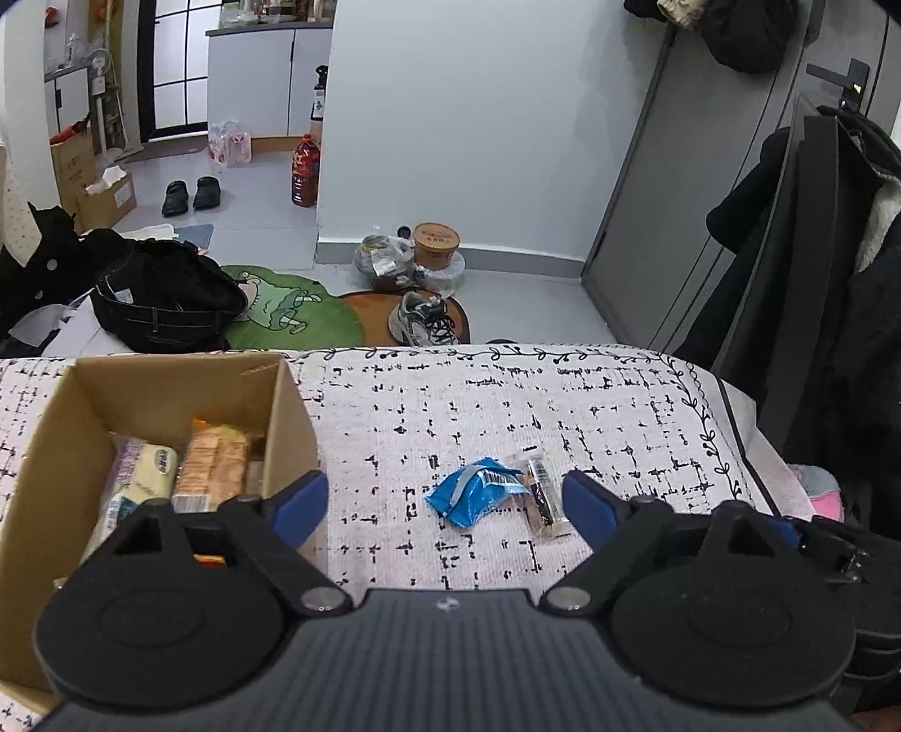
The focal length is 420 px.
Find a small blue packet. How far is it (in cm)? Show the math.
Location: (480, 486)
Endpoints: (439, 513), (511, 469)
Size in pixels = √((511 − 439)² + (513 − 469)²) = 84 px
Physical size ≈ 5.3 cm
Depth = focal length × physical size ÷ size in pixels = 420 × 5.3 ÷ 84 = 26.5 cm
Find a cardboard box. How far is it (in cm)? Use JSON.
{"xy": [151, 397], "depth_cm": 20.9}
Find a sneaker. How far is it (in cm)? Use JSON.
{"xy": [420, 321], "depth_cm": 94.9}
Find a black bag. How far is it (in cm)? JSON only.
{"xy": [167, 298], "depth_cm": 78.4}
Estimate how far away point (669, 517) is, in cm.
8.4
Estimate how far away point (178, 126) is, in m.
2.041
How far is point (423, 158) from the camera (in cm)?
108.2
